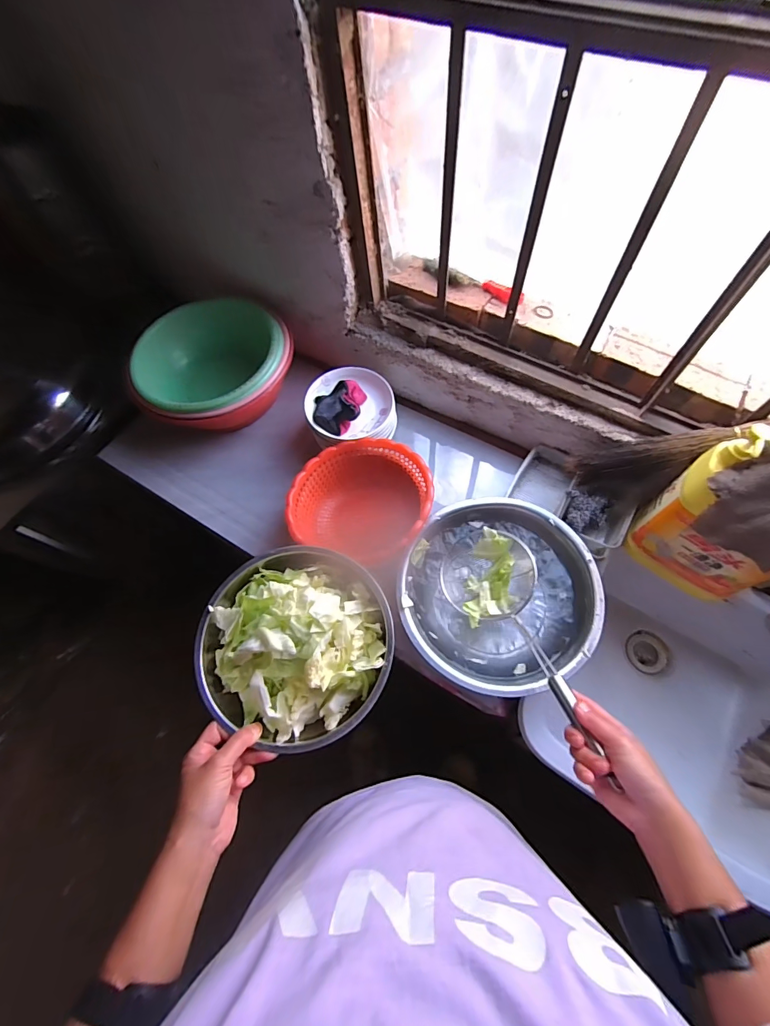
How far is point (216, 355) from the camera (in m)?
0.848
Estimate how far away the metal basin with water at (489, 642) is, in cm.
70.3
